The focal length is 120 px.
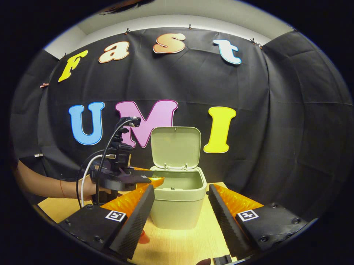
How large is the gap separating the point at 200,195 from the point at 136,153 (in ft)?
1.585

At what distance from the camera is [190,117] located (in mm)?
606

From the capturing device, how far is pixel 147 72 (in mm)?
566

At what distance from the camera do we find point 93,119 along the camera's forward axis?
0.582m

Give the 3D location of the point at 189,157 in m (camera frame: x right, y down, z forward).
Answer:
(0.050, 0.109, 0.454)

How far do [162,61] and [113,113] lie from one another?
1.426 feet

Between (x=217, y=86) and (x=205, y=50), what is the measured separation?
1.006ft

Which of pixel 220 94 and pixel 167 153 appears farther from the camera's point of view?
pixel 220 94

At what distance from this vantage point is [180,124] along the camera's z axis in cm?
61.2

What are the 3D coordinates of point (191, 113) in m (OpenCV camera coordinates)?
(0.077, -0.112, 0.602)

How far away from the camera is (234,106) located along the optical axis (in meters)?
0.598

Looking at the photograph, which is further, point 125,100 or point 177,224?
point 125,100

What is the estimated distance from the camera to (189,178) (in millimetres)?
480

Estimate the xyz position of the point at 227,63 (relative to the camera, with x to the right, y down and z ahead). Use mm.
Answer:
(308, -491, 562)

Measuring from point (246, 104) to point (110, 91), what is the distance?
2.632ft

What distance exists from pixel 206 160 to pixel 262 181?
1.453 feet

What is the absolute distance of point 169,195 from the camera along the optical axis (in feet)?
0.910

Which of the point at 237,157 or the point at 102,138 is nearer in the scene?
the point at 102,138

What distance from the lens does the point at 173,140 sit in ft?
1.450

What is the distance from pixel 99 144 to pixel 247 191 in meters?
1.101

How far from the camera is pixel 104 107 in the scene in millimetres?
582
